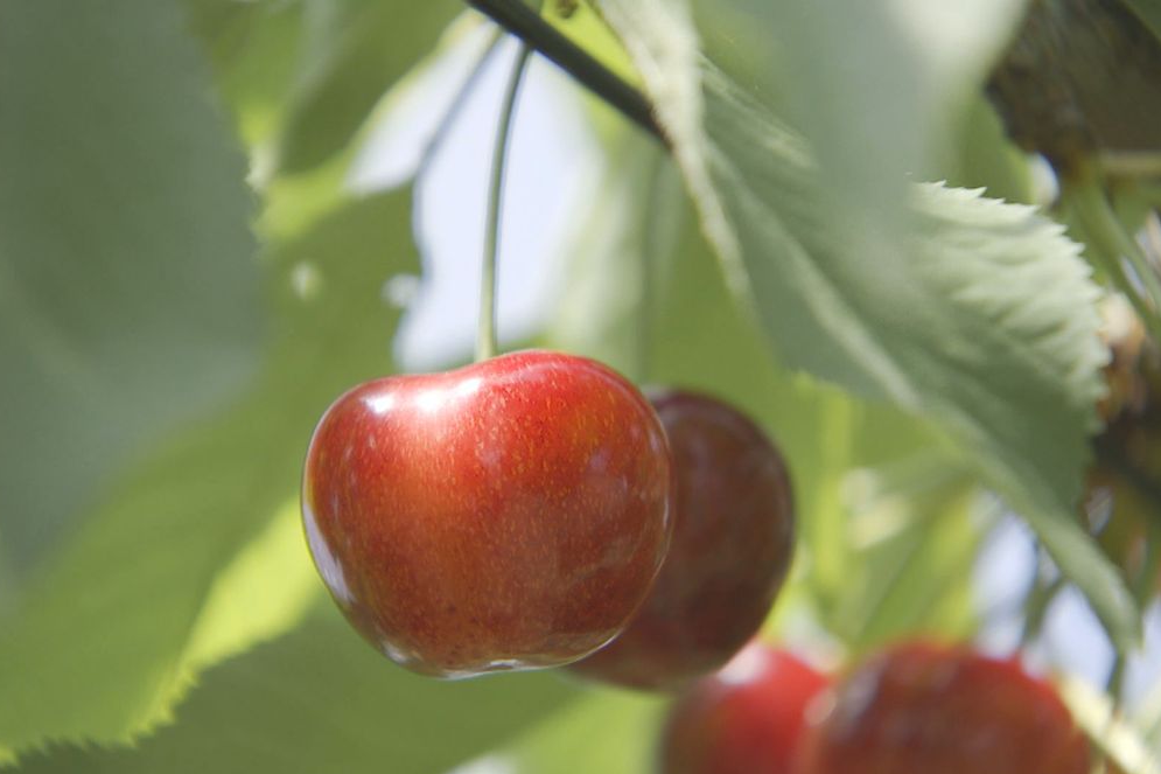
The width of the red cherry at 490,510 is 0.024 metres.
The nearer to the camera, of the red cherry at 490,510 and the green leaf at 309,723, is the red cherry.
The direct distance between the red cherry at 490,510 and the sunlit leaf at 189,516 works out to 0.049 metres.
